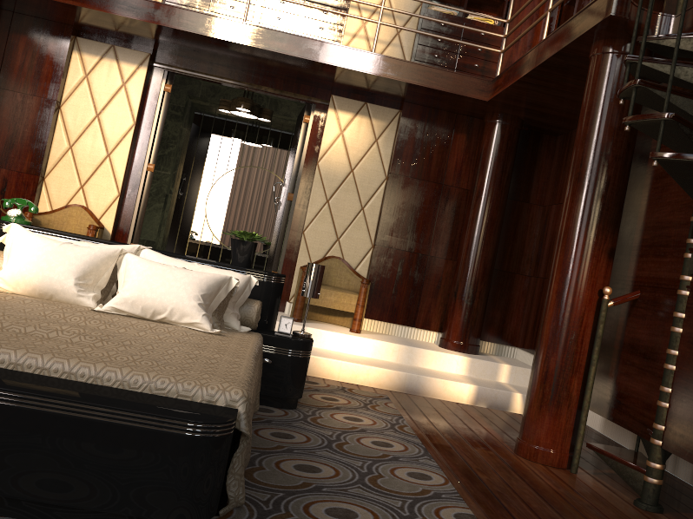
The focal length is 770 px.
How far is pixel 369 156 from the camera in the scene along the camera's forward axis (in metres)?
6.43

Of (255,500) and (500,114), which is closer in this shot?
(255,500)

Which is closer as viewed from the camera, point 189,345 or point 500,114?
point 189,345

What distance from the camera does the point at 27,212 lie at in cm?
572

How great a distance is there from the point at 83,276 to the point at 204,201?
192 inches

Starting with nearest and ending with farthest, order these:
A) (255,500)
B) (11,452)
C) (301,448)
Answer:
(11,452), (255,500), (301,448)

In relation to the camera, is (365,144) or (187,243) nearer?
(365,144)

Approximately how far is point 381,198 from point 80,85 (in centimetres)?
259

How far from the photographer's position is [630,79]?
12.7 feet

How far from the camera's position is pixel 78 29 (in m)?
6.20

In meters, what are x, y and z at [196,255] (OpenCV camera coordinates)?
(-1.58, -0.04, 8.22)

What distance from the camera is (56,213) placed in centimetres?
608

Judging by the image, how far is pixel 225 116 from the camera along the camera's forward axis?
27.0ft

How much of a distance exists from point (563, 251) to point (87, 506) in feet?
8.89

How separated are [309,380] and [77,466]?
3.09 meters

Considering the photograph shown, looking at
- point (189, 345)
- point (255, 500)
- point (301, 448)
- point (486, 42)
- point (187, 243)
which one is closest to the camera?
point (255, 500)

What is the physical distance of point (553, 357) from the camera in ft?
12.7

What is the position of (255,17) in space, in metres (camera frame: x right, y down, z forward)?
(-0.76, -2.02, 6.40)

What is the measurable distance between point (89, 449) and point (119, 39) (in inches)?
196

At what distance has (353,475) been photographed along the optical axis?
2992 mm

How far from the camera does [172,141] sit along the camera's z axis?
25.8ft

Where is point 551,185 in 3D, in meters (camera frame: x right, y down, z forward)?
(1.72, -0.62, 6.39)

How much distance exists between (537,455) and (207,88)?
5.40 metres
